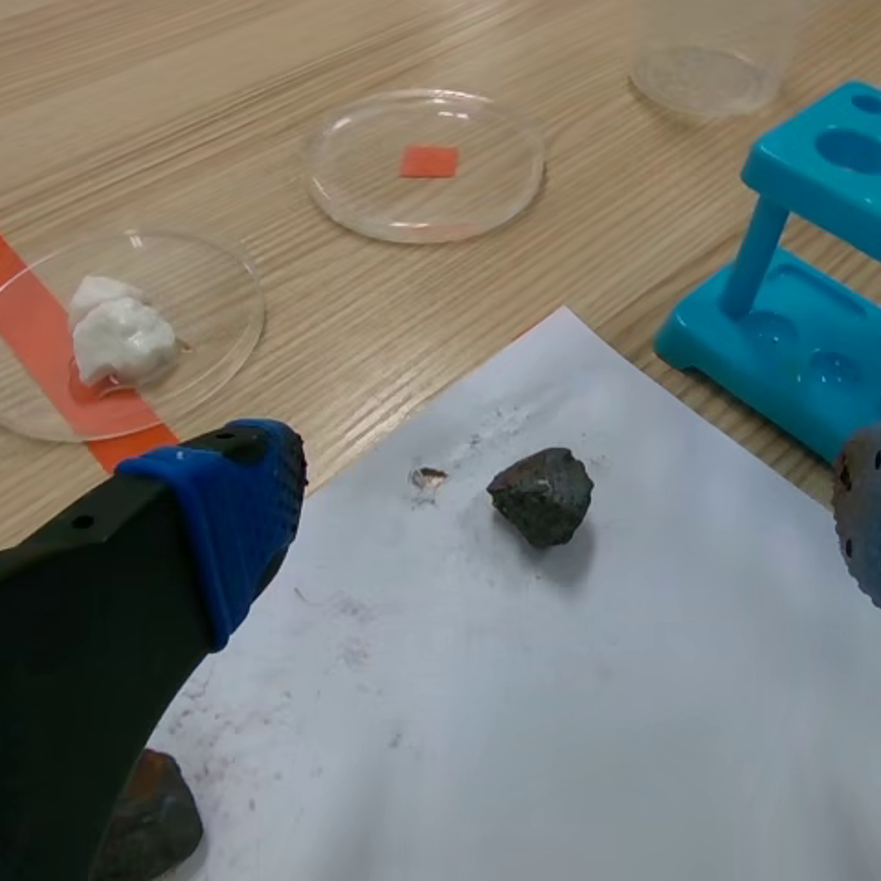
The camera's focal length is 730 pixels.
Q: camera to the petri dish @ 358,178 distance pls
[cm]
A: 27.4
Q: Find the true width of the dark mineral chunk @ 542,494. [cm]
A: 2.3
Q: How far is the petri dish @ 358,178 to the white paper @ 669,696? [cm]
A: 21.5
